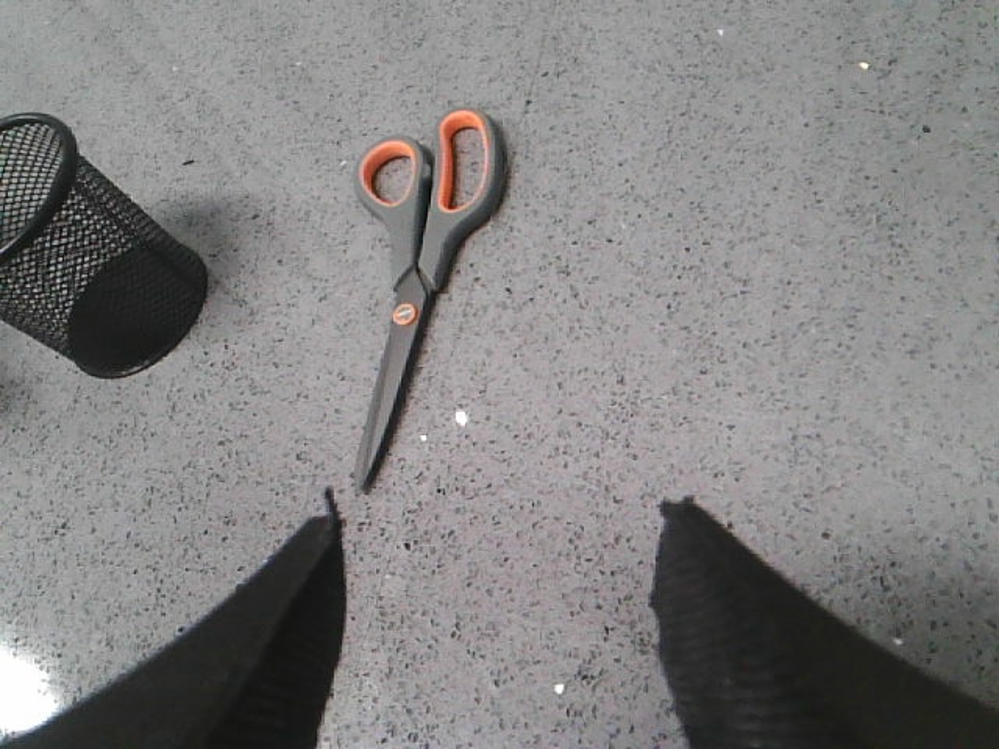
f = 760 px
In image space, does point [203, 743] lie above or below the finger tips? Below.
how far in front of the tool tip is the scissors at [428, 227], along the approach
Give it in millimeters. About 258 millimeters.
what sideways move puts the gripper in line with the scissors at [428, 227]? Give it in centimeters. 3.3 centimeters left.
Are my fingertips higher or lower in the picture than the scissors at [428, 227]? Lower.
